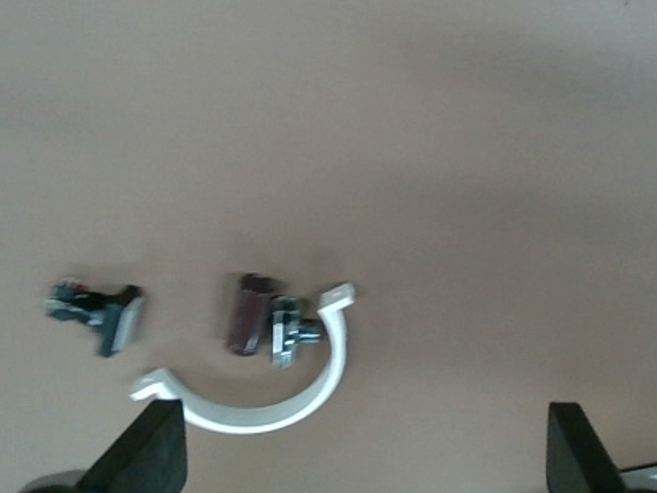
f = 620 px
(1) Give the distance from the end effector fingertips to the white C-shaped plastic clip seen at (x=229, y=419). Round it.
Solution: Close to 41 centimetres.
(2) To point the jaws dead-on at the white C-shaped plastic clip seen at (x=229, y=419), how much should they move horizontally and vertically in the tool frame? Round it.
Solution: Move the gripper 14 centimetres left and 16 centimetres down.
